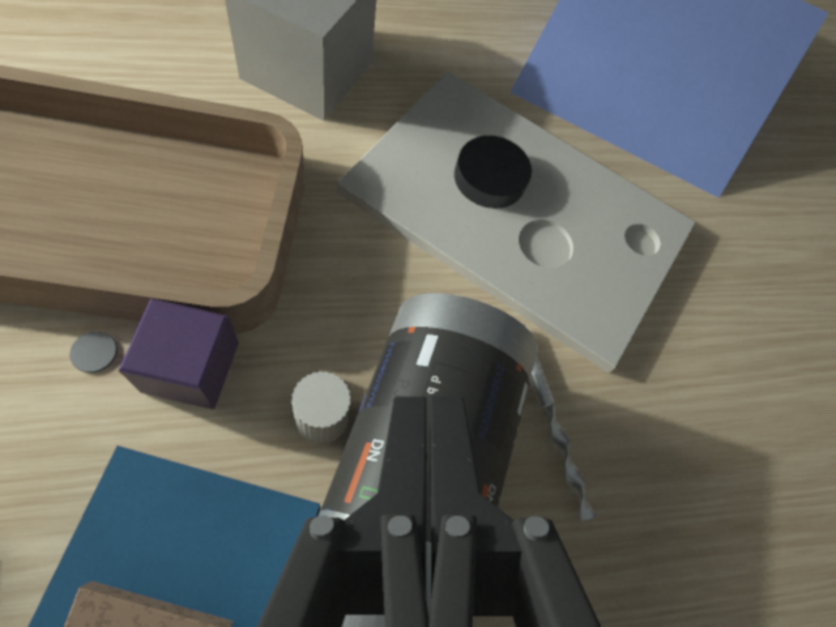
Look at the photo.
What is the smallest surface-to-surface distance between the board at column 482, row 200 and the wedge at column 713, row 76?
Approx. 1.9 centimeters.
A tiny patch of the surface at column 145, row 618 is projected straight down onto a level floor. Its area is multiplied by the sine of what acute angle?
Approx. 77 degrees.
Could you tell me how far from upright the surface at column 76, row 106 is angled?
Approx. 0 degrees.
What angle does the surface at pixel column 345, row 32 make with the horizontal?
Approx. 90 degrees.
